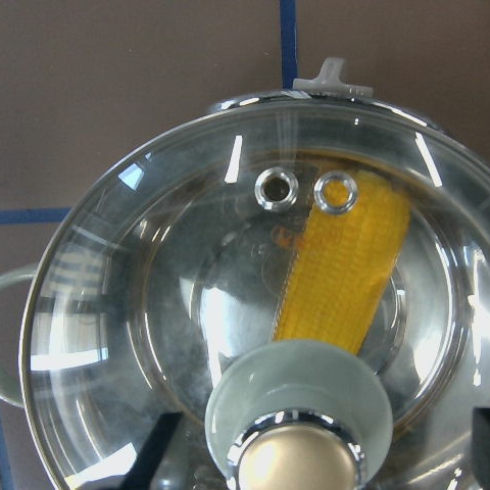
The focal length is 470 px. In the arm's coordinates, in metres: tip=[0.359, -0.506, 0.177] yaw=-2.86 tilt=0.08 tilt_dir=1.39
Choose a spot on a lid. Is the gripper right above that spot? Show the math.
Lid: at (291, 214)
Going straight down, the gripper lands at: (326, 419)
Offset right in the picture: about -0.014 m
Offset up in the picture: about 0.061 m
Picture right, in the arm's axes = (cos(yaw), sin(yaw)) = (cos(-2.86), sin(-2.86)) = (-0.961, -0.278)
Picture up, in the arm's axes = (-sin(yaw), cos(yaw)) = (0.278, -0.961)
Move = offset right * picture right + offset up * picture up = -0.014 * (-0.961, -0.278) + 0.061 * (0.278, -0.961) = (0.030, -0.055) m
New position = tip + move = (0.359, -0.506) + (0.030, -0.055) = (0.389, -0.561) m
Distance to move = sqrt(0.030^2 + (-0.055)^2) = 0.063 m
Lined up (within 0.02 m)? 0.063 >= 0.02, so no
